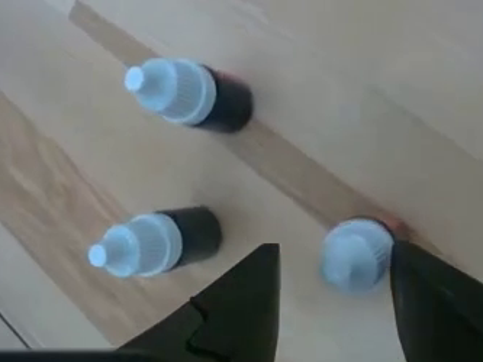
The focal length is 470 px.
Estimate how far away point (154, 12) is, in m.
0.177
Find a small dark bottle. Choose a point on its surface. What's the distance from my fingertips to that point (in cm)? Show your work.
Where the fingertips would meet: pixel (340, 266), depth ≈ 11.0 cm
Small dark bottle: pixel (200, 99), depth ≈ 13.1 cm
Ahead = object depth - fingertip depth = 13.1 - 11.0 = 2.1 cm
Right of the fingertips ≈ -3.7 cm
Down from the fingertips ≈ -4.3 cm
Distance = √(ahead² + right² + down²) = √(2.1² + (-3.7)² + (-4.3)²) = 6.0 cm
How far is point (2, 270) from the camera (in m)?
0.206
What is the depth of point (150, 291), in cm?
17.9
